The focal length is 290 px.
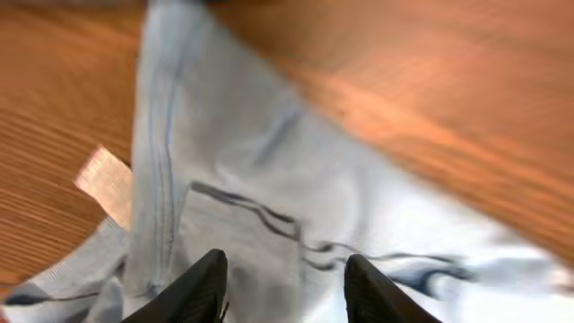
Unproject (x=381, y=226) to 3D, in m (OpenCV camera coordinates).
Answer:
(0.050, 0.035, 0.157)

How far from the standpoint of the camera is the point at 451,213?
0.156 m

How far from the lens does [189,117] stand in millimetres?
146

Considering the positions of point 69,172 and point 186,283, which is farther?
point 69,172

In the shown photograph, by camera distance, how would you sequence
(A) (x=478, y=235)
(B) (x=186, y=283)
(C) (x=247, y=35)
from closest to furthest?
(B) (x=186, y=283) < (C) (x=247, y=35) < (A) (x=478, y=235)

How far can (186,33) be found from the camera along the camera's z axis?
13.6cm

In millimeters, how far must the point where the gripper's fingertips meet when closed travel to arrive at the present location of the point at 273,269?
73

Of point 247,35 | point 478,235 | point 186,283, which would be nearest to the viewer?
point 186,283

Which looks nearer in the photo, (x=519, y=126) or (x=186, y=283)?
(x=186, y=283)

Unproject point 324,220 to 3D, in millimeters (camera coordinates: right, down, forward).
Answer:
(19, 31, 157)

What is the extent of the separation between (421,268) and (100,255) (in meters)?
0.181

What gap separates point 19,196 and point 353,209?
7.07 inches

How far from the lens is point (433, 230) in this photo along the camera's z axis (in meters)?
0.158

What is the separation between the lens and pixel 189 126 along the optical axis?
0.481ft

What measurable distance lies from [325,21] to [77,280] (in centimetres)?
19.4

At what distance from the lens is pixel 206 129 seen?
14.7 cm

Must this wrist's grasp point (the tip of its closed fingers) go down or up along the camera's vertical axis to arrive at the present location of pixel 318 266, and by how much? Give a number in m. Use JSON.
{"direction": "down", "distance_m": 0.024}

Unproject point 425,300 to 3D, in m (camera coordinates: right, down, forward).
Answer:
(0.079, 0.080, 0.167)

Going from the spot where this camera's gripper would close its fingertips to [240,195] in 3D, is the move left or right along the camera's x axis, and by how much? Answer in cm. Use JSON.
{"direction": "left", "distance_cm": 2.4}

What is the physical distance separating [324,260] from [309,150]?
0.063 metres

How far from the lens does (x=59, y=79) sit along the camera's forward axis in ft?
0.463

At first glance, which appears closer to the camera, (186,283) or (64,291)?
(186,283)

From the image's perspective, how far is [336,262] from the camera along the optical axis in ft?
0.532

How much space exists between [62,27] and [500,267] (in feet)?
0.848

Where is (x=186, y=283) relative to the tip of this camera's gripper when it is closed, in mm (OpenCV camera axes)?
(-23, -5, -26)

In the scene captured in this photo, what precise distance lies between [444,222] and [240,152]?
0.115 meters

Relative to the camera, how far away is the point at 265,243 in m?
0.160
